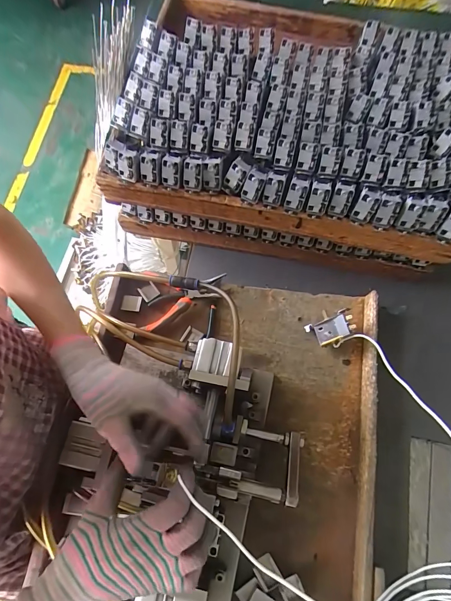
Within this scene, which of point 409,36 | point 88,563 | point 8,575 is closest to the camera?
point 88,563

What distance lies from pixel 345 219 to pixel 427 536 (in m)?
0.427

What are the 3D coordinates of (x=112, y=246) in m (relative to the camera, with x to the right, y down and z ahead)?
(-0.446, -0.188, 1.309)

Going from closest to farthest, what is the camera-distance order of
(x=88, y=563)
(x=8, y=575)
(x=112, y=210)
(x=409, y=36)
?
(x=88, y=563), (x=8, y=575), (x=409, y=36), (x=112, y=210)

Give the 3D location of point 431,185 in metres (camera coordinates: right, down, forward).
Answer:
(0.257, -0.133, 0.445)

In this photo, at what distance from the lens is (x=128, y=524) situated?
232 mm

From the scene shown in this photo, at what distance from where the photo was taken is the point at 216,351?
381 mm

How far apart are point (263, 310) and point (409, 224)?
0.214 m

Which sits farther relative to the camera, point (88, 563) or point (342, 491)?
point (342, 491)

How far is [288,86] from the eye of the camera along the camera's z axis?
1.676 feet

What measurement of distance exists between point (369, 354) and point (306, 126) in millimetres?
314

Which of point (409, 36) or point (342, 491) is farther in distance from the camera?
point (409, 36)

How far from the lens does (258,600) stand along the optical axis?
1.039 feet

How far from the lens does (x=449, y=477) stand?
1.315 feet

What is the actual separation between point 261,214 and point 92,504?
391mm

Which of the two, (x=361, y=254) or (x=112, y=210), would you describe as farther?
(x=112, y=210)

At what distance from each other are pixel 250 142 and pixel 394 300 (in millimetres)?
318

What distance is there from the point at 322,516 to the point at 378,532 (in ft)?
0.334

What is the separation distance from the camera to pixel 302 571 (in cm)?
33.1

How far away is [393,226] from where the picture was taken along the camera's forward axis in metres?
0.436

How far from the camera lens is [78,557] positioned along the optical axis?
0.226m

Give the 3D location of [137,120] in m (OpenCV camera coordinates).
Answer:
(-0.118, -0.227, 0.476)

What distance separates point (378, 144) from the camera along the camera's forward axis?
1.541 ft
